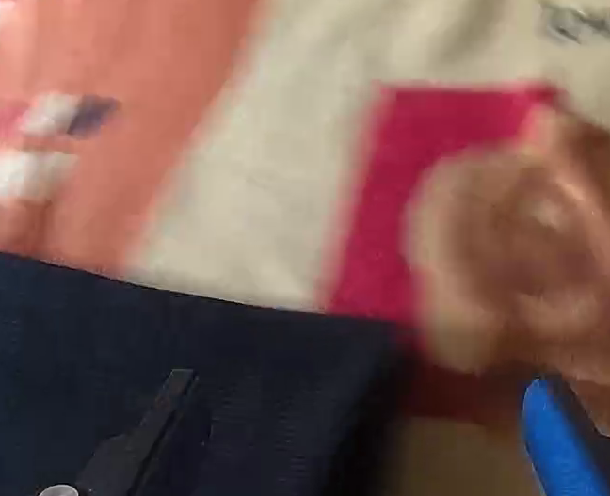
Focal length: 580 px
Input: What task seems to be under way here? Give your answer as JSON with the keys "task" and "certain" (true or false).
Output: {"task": "possibly handling or folding a dark piece of fabric", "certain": false}
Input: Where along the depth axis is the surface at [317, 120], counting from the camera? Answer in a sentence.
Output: The surface at [317, 120] appears at a camera distance of 0.25 m.
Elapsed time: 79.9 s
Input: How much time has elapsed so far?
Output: The elapsed time is 79.9 s.
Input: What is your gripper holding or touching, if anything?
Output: I can't tell for sure whether it is touching anything, but one dark jaw is over or against a dark navy, fabric-like item.
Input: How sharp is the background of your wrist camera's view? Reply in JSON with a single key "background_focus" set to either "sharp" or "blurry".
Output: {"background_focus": "blurry"}
